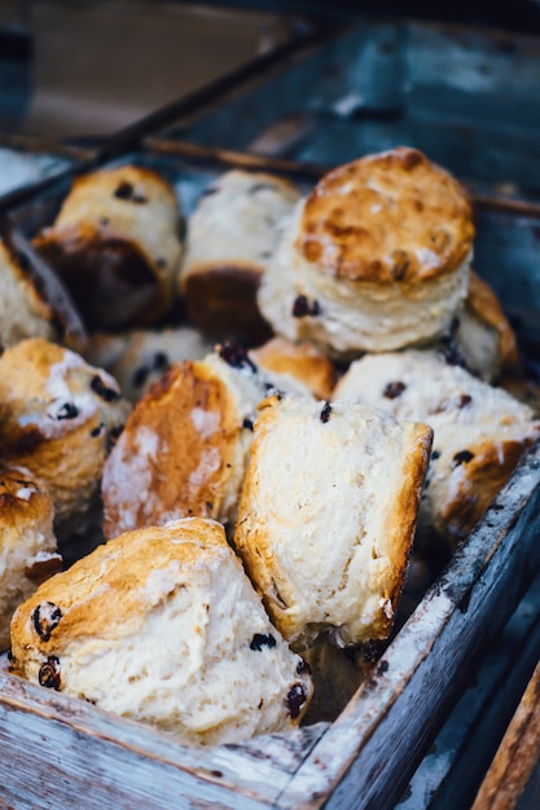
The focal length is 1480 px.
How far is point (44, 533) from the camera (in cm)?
40.6
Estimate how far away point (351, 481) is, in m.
0.379
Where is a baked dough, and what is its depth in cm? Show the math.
Position in the image: (165, 638)
Edge pixels: (33, 597), (310, 685)
Size in the image = sqrt((310 - 33)^2 + (685 - 597)^2) = 291 px
Actual size: about 7.0 cm
Depth = focal length * actual size / size in the image = 1480 * 7.0 / 291 = 35.6 cm
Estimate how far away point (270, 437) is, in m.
0.395
